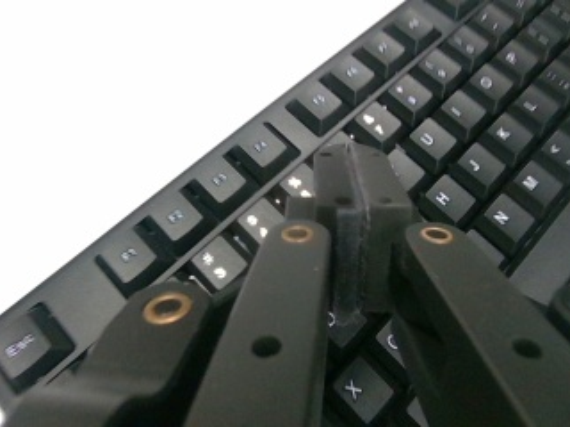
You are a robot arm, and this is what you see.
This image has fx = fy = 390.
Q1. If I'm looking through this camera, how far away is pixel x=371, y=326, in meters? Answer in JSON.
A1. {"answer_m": 0.117}

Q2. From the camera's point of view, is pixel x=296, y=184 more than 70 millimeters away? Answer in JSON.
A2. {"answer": true}

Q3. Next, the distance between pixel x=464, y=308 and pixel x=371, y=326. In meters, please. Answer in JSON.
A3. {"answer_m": 0.062}

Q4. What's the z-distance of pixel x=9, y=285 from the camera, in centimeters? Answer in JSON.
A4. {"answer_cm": 14.4}

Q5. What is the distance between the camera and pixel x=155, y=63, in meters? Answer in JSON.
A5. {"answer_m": 0.181}

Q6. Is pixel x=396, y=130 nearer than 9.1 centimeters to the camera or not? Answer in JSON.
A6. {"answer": false}

